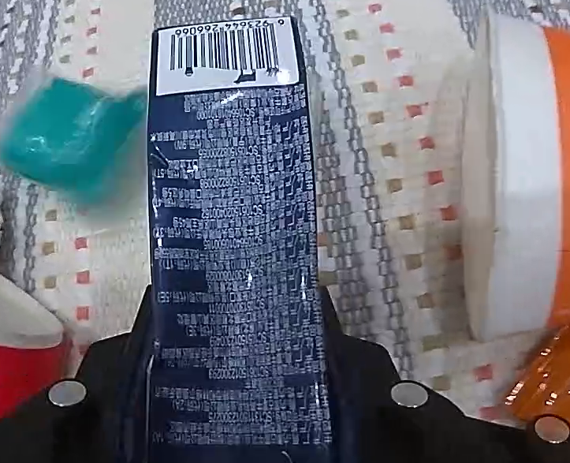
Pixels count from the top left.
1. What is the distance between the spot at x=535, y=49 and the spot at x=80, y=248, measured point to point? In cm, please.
Around 16.0 cm.
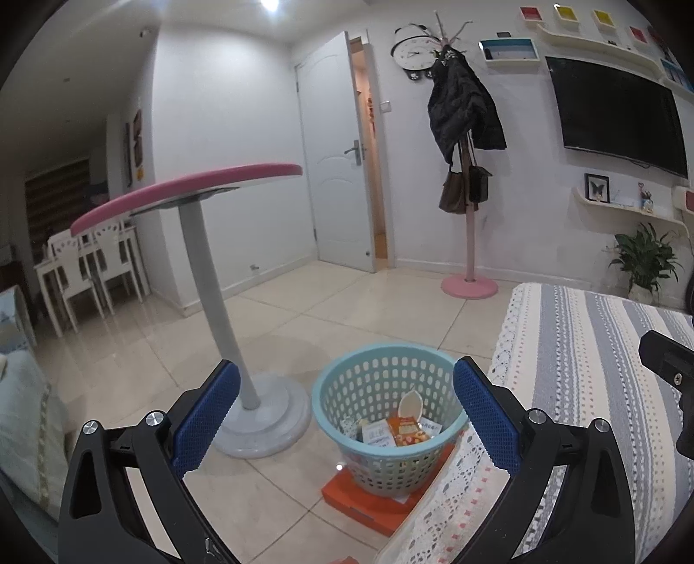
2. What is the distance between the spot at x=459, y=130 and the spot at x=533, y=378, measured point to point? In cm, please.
Around 121.9 cm.
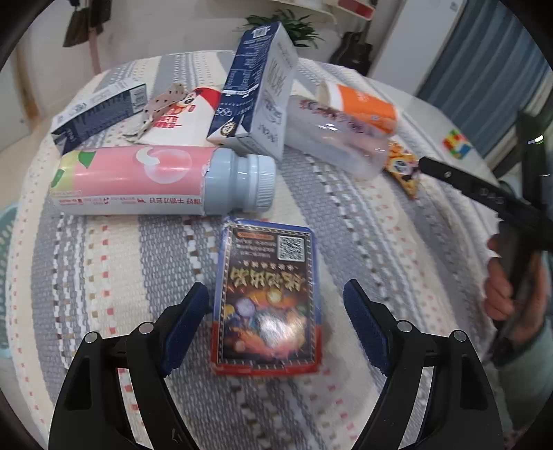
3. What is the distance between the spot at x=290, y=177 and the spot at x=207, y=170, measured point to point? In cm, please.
Around 8.5 cm.
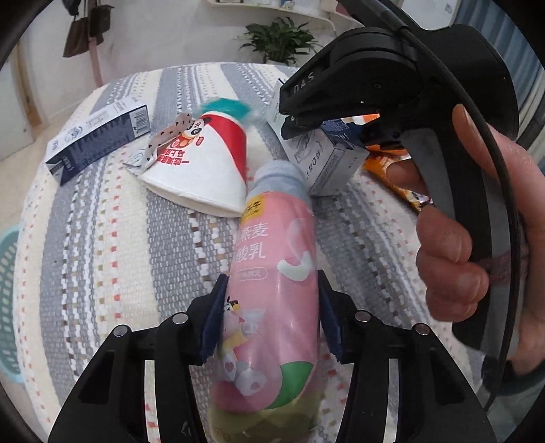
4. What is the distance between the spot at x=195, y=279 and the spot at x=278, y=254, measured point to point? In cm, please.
Around 6.5 cm.
